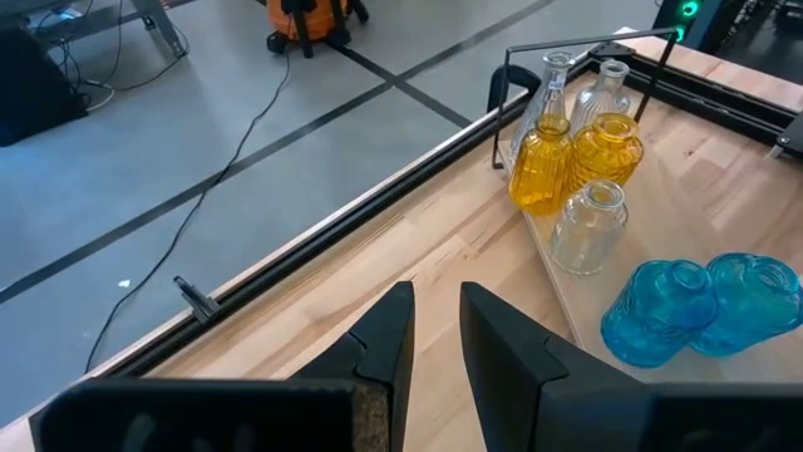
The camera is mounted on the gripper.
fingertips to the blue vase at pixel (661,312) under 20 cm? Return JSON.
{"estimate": false}

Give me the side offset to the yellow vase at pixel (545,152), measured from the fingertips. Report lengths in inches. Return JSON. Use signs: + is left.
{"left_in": -5.4}

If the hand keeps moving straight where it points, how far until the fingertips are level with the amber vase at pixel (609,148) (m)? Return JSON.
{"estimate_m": 0.326}

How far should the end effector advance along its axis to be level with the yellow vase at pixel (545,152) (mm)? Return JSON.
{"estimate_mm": 332}

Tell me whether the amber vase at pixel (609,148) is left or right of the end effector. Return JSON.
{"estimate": "right"}

